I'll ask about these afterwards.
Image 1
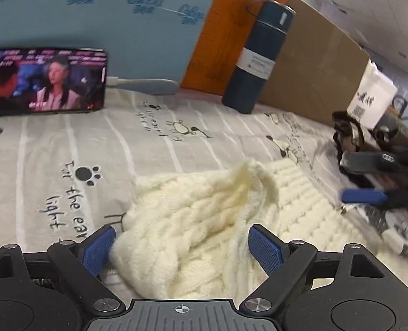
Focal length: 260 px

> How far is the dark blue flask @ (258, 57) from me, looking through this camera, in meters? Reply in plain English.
It's 0.426 meters away.
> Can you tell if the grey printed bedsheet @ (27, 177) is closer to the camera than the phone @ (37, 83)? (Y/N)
Y
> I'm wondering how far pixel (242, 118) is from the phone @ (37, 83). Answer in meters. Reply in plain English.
About 0.327 meters.
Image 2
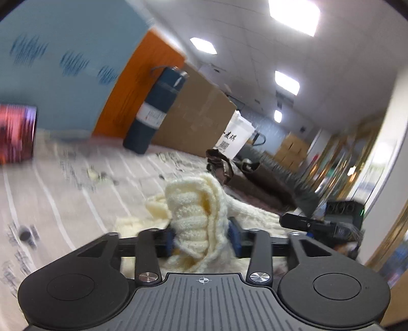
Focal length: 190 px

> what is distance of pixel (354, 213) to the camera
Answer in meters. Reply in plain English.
Approximately 0.243 meters.
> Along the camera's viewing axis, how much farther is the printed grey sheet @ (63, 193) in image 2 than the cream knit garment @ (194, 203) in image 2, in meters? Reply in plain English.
About 0.059 meters further away.
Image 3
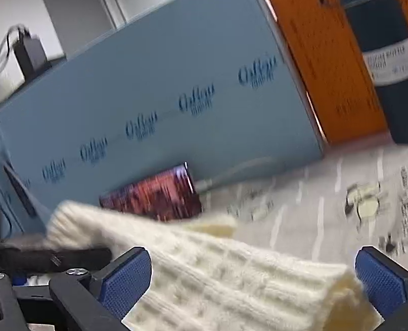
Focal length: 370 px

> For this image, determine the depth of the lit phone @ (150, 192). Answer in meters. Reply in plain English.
It's 0.521 meters away.
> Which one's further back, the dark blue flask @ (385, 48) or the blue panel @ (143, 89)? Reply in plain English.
The blue panel, I'd say.
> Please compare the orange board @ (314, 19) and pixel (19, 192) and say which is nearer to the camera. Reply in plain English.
Looks like the orange board @ (314, 19).
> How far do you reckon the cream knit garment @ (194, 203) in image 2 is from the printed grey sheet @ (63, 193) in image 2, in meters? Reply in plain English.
Roughly 0.164 meters in a straight line.
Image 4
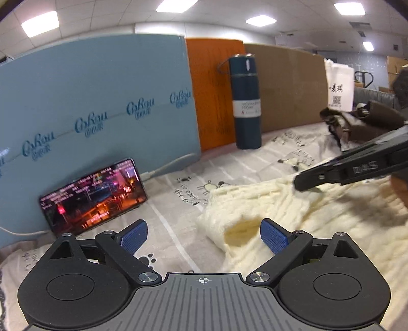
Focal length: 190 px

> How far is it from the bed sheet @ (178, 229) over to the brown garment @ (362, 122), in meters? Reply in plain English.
Somewhere around 0.393 meters.
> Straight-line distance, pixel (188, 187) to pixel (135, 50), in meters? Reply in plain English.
It's about 0.249 meters.
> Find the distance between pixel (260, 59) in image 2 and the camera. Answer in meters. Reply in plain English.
I'd say 3.238 meters.
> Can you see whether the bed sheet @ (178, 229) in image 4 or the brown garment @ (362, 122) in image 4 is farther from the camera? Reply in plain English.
That would be the brown garment.
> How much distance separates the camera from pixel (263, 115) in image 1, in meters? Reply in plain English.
0.489 meters.
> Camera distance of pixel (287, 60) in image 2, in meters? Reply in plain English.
About 2.682 meters.
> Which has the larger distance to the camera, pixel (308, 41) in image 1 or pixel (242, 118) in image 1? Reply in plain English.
The farther one is pixel (308, 41) in image 1.
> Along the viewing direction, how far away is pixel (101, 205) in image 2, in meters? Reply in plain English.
Maybe 0.195 meters.
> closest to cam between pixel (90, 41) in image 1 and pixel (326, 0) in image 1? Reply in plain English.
The nearer one is pixel (90, 41) in image 1.
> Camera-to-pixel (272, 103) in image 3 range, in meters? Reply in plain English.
That's 0.476 meters.
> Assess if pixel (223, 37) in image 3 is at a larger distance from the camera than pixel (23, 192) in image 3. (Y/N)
N
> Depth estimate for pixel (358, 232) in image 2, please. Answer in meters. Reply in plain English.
Pixel (358, 232) in image 2 sits about 0.219 meters away.
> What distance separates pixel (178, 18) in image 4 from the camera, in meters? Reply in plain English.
About 3.055 meters from the camera.
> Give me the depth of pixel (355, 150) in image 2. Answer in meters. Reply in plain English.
Roughly 2.574 meters.
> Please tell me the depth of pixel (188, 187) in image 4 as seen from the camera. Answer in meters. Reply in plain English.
The camera is 0.304 meters from pixel (188, 187) in image 4.
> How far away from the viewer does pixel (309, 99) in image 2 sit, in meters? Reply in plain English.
Depth: 3.458 meters.
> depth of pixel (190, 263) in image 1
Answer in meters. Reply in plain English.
The camera is 0.126 meters from pixel (190, 263) in image 1.
